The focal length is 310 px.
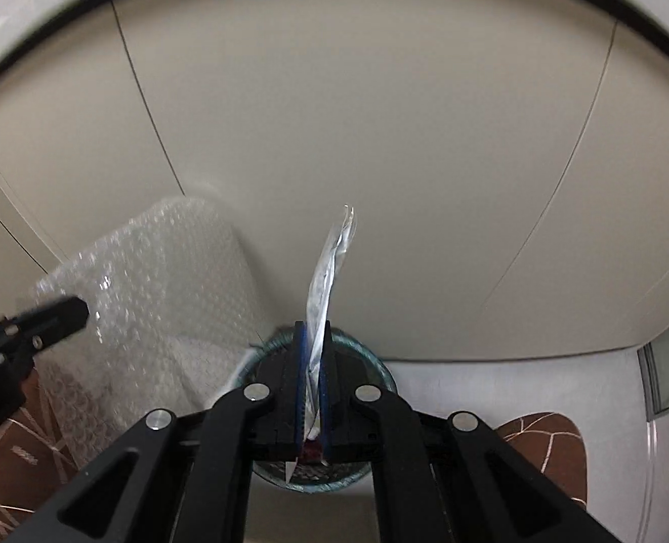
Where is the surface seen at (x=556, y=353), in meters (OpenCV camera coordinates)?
(0.542, 0.206, 0.598)

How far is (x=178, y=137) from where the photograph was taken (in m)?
0.244

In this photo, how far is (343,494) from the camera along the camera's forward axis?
1.871 feet

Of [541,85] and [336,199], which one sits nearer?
[541,85]

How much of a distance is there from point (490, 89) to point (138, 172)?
0.349 meters

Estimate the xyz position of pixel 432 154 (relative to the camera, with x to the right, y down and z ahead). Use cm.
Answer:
(8.3, -9.7, 23.9)

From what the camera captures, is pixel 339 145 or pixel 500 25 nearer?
pixel 500 25

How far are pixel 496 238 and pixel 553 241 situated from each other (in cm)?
8.0

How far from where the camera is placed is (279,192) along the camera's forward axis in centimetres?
29.5

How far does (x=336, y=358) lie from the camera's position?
0.335 feet

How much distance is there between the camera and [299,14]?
153 mm

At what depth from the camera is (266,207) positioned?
31.3cm

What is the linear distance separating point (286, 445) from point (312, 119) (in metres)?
0.226

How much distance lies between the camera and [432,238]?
0.326m

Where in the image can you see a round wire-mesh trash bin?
[376,365]

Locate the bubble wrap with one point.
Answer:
(165, 300)

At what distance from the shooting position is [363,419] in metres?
0.076

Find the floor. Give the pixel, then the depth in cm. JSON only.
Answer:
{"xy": [535, 391], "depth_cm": 66.5}

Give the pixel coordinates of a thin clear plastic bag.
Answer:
(330,275)

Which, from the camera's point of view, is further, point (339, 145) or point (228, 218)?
point (228, 218)

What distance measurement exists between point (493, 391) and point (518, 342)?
0.712 ft
